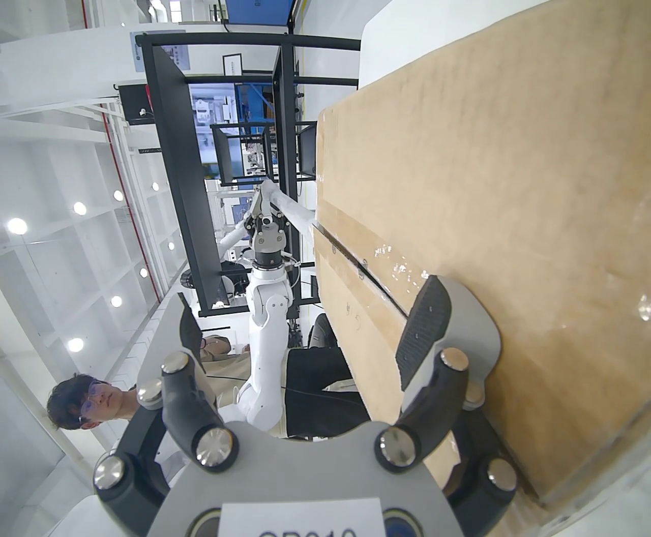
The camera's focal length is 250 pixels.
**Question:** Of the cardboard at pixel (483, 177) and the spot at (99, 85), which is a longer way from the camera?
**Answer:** spot at (99, 85)

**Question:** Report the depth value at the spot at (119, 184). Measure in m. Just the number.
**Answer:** 4.64

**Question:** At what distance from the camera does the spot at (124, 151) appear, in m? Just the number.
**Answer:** 4.36

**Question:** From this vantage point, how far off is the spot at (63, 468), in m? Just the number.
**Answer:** 2.78

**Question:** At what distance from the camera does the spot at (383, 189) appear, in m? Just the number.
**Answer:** 0.14

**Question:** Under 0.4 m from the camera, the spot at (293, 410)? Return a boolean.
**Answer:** False

